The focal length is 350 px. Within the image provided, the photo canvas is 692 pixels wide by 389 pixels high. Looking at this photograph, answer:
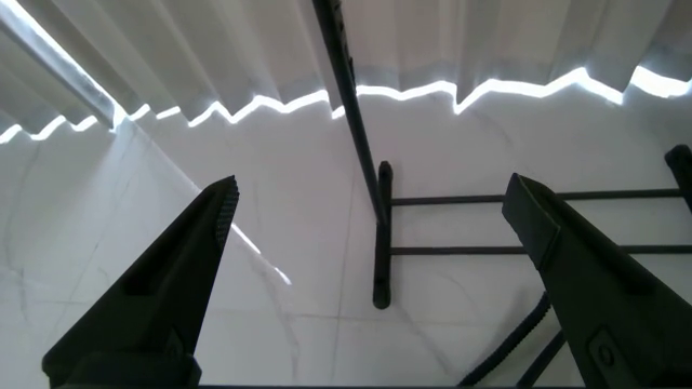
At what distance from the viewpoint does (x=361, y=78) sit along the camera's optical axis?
3.621 ft

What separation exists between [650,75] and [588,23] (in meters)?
0.241

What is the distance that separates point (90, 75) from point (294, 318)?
3.509ft

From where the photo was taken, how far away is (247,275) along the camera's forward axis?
35.51 inches

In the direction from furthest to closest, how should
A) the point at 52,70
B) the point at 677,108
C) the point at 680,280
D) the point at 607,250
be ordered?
the point at 52,70
the point at 677,108
the point at 680,280
the point at 607,250

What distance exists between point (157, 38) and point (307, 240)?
0.756 metres

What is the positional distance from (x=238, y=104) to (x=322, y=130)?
33.3 centimetres

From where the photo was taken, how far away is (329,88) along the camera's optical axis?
1.089 metres

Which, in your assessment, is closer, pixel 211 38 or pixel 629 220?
pixel 629 220

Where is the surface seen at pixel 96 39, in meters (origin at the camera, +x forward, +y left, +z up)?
(1.059, 0.742, 0.479)

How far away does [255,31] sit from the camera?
1004mm

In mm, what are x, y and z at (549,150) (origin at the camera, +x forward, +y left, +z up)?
(929, -551, 123)

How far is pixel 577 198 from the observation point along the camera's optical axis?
0.846 m

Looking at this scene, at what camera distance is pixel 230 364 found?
791 mm

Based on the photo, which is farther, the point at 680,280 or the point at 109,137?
the point at 109,137

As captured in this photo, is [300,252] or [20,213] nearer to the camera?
[300,252]

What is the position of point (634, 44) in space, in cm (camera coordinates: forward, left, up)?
(87.2, -73.0, 38.2)

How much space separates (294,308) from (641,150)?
944 millimetres

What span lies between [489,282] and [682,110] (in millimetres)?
699

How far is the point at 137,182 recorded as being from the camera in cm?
115.3

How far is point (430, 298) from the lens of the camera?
0.790 m

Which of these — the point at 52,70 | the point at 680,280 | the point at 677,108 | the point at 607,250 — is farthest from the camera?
the point at 52,70

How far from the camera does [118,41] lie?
1.062 meters
